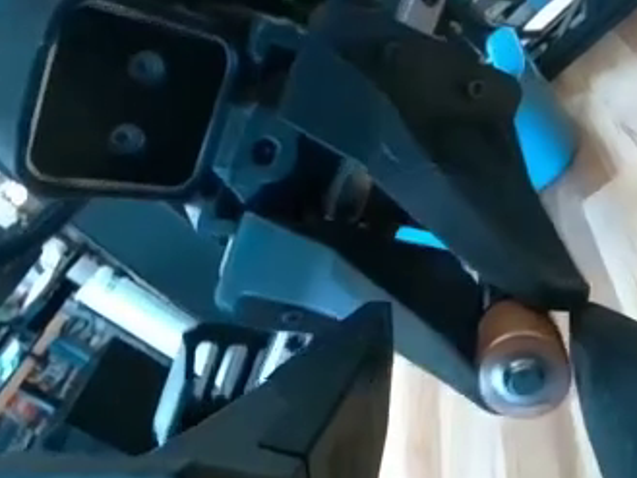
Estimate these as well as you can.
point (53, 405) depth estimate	378 centimetres
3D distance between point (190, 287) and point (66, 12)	338 centimetres
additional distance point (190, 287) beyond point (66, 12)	332 centimetres
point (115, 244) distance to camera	339 centimetres
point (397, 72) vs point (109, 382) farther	Point (109, 382)
